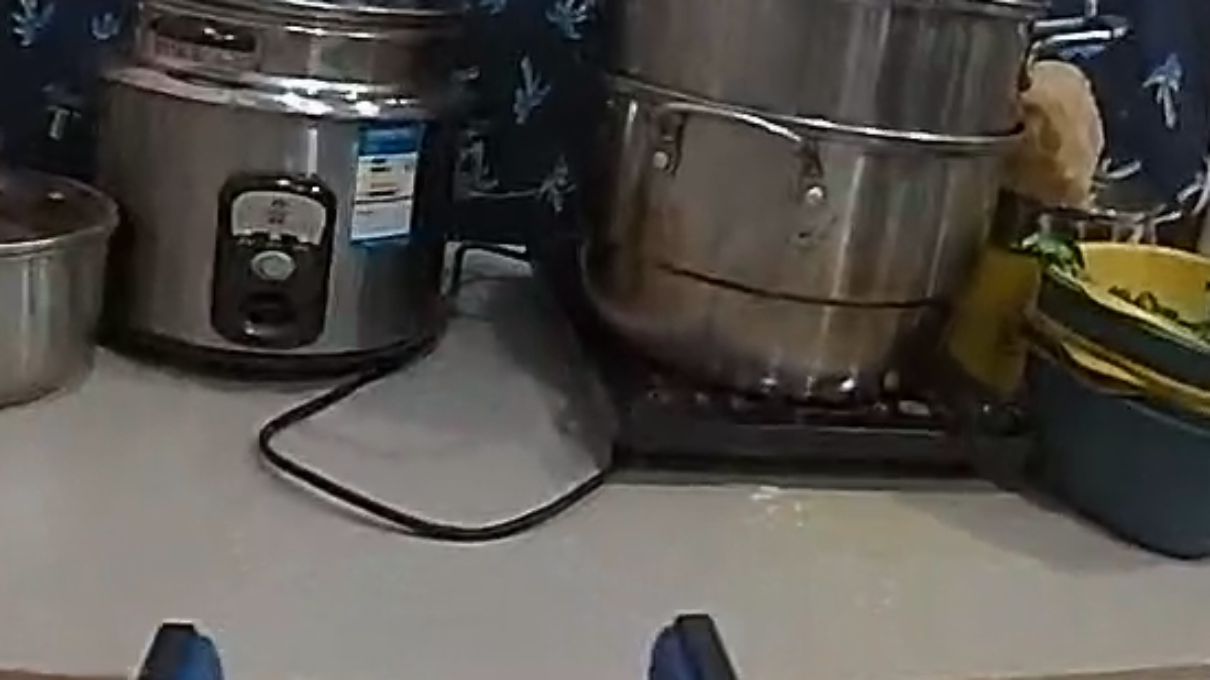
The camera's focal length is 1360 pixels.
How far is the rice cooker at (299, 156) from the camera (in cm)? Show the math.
Real size ≈ 22.9 cm
Edges: (97, 142), (452, 167)
Size in pixels = sqrt((452 - 97)^2 + (167 - 142)^2) = 356 px
Depth = focal length * real size / size in pixels = 1360 * 22.9 / 356 = 87.5 cm
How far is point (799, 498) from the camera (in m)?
0.779
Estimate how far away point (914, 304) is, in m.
0.796
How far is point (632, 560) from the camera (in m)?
0.694
